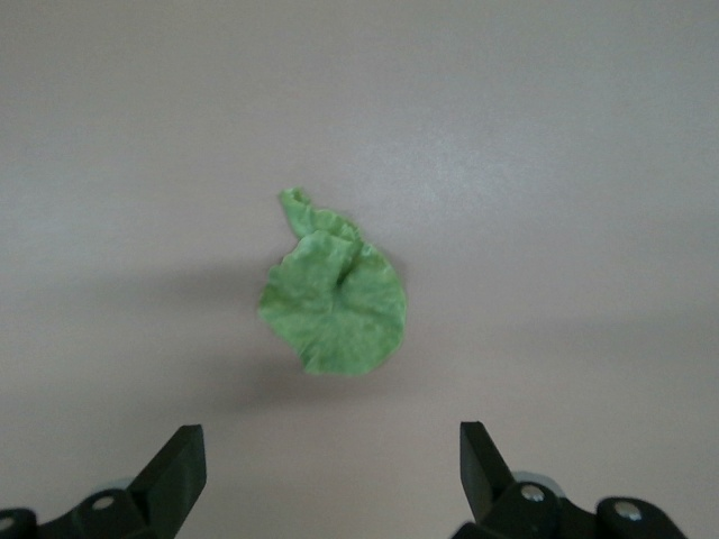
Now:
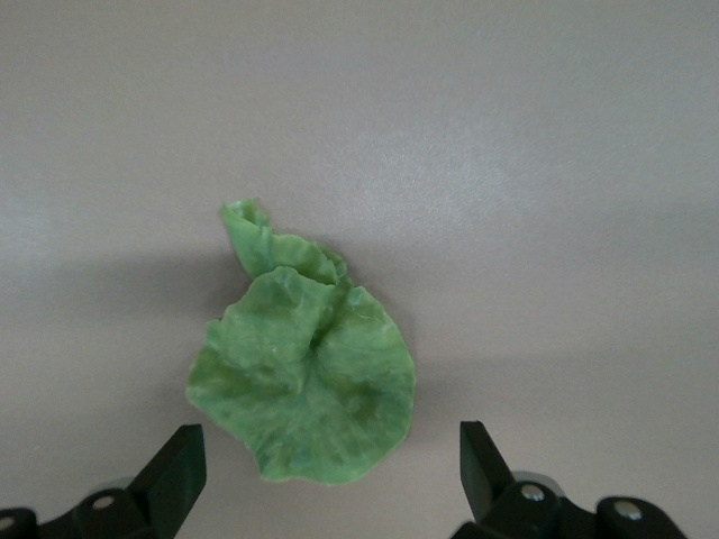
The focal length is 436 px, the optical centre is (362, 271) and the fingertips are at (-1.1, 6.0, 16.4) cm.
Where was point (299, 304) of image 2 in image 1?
[330, 254]
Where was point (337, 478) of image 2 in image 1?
[355, 371]
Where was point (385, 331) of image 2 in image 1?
[386, 272]
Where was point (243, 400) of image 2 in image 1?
[293, 317]
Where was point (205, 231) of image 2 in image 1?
[268, 209]
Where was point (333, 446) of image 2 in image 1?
[351, 349]
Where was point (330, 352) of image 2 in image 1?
[349, 286]
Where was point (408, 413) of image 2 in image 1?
[402, 329]
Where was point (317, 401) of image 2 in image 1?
[341, 319]
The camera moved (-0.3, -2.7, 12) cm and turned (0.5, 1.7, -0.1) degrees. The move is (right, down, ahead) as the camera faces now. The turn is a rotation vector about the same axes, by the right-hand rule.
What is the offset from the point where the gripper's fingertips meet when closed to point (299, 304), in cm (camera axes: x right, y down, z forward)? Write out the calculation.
Same point in image 1: (330, 254)
Lens distortion: small
Without the rotation = (330, 254) rotated by (-0.5, -1.7, 0.1) degrees = (317, 258)
Disparity in y = 258 − 304 = -46 px
Pixels from centre = 258 − 271 = -13 px
Depth = (focal length × move down − pixels from centre × move ahead) ÷ disparity = (436 × (-2.7) − (-13) × 12) ÷ (-46) = (-1177.2 − (-156)) ÷ (-46) = -1021.2 ÷ (-46) = 22.2 cm
Right of the camera = (x − centre x) × depth ÷ focal length = (299 − 362) × 22.2 ÷ 436 = -3.2 cm
Down from the camera = (y − centre y) × depth ÷ focal length = (304 − 271) × 22.2 ÷ 436 = 1.7 cm
Offset = (right, down, depth) − fingertips = (-3.2, 1.7, 22.2) − (-1.1, 6.0, 16.4) = (-2.1, -4.3, 5.8) cm
Between the fingers? no
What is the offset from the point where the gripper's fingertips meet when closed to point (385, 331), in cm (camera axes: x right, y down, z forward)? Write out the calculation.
Same point in image 1: (386, 272)
Lens distortion: small
Without the rotation = (386, 272) rotated by (-0.5, -1.7, 0.1) degrees = (373, 276)
Disparity in y = 276 − 331 = -55 px
Pixels from centre = 276 − 271 = 5 px
Depth = (focal length × move down − pixels from centre × move ahead) ÷ disparity = (436 × (-2.7) − 5 × 12) ÷ (-55) = (-1177.2 − 60) ÷ (-55) = -1237.2 ÷ (-55) = 22.5 cm
Right of the camera = (x − centre x) × depth ÷ focal length = (385 − 362) × 22.5 ÷ 436 = 1.2 cm
Down from the camera = (y − centre y) × depth ÷ focal length = (331 − 271) × 22.5 ÷ 436 = 3.1 cm
Offset = (right, down, depth) − fingertips = (1.2, 3.1, 22.5) − (-1.1, 6.0, 16.4) = (2.3, -2.9, 6.1) cm
Between the fingers? no
